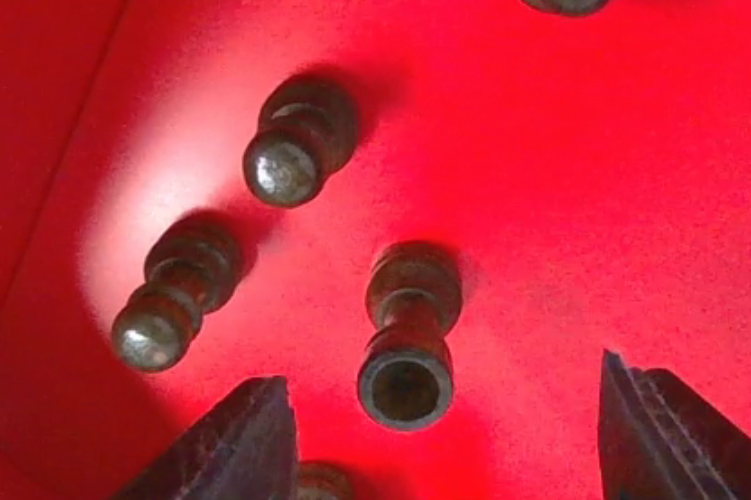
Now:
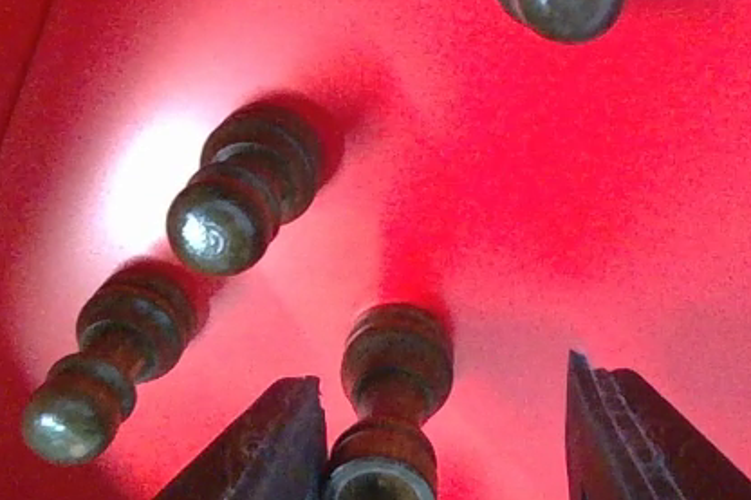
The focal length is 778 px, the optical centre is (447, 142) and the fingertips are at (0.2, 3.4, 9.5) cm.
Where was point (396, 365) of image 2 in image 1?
[415, 287]
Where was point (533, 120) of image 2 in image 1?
[538, 85]
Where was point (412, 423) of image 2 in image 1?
[431, 331]
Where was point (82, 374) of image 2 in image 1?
[161, 297]
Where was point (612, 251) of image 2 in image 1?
[604, 200]
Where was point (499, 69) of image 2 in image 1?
[510, 43]
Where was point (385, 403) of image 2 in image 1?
[407, 315]
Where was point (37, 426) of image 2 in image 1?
[125, 338]
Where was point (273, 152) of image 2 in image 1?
[322, 112]
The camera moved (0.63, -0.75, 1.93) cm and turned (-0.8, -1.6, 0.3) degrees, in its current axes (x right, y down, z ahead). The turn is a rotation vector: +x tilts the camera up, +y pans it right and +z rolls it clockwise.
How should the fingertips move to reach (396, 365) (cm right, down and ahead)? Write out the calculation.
Match in image 1: (415, 287)
Lens distortion: small
Without the rotation = (415, 287) rotated by (0.8, 1.6, -0.3) degrees = (438, 276)
Shift in y = 276 - 365 = -89 px
Pixels from centre = 276 - 142 = 134 px
Depth = (focal length * move down - pixels from centre * move ahead) / shift = (778 * (-0.75) - 134 * 1.93) / (-89) = (-583.5 - 258.62) / (-89) = -842.12 / (-89) = 9.5 cm
Right of the camera = (x - centre x) * depth / focal length = (396 - 447) * 9.5 / 778 = -0.6 cm
Down from the camera = (y - centre y) * depth / focal length = (365 - 142) * 9.5 / 778 = 2.7 cm
From the fingertips = (right, down, depth) - fingertips = (-0.6, 2.7, 9.5) - (0.2, 3.4, 9.5) = (-0.8, -0.7, 0.0) cm
Would closing now pinch that exact spot? yes
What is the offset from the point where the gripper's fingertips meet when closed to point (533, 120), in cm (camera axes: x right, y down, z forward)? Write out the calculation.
Match in image 1: (538, 85)
Lens distortion: small
Without the rotation = (538, 85) rotated by (0.8, 1.6, -0.3) degrees = (560, 73)
Shift in y = 73 - 120 = -47 px
Pixels from centre = 73 - 142 = -69 px
Depth = (focal length * move down - pixels from centre * move ahead) / shift = (778 * (-0.75) - (-69) * 1.93) / (-47) = (-583.5 - (-133.17)) / (-47) = -450.33 / (-47) = 9.6 cm
Right of the camera = (x - centre x) * depth / focal length = (533 - 447) * 9.6 / 778 = 1.1 cm
Down from the camera = (y - centre y) * depth / focal length = (120 - 142) * 9.6 / 778 = -0.3 cm
From the fingertips = (right, down, depth) - fingertips = (1.1, -0.3, 9.6) - (0.2, 3.4, 9.5) = (0.9, -3.7, 0.1) cm
Would closing now pinch that exact spot? no
